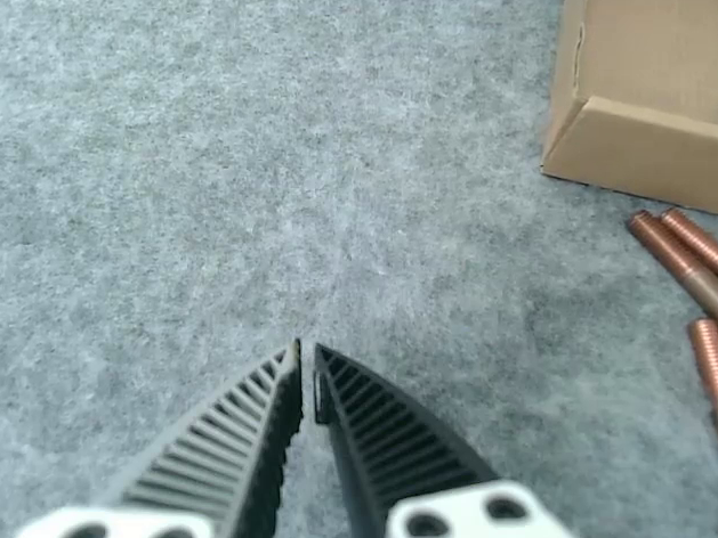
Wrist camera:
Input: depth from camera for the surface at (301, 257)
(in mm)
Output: 196 mm, roughly.
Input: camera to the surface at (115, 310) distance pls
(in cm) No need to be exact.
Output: Approximately 19 cm.
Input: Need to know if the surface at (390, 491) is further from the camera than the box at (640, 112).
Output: No
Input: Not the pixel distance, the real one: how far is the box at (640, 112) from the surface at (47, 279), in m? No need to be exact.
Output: They're about 0.22 m apart.
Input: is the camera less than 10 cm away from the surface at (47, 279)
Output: No
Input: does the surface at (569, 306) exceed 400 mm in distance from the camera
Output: No
